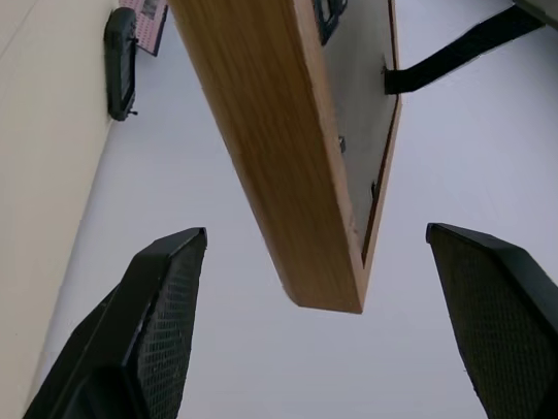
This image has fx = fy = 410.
### Going by depth from the camera, is the spot at [206, 4] the nearer one relative to the spot at [457, 231]? True or false?
true

### what depth is the spot at [446, 277] at
3.9in

### the spot at [293, 136] vs the spot at [1, 27], which is further away
the spot at [1, 27]

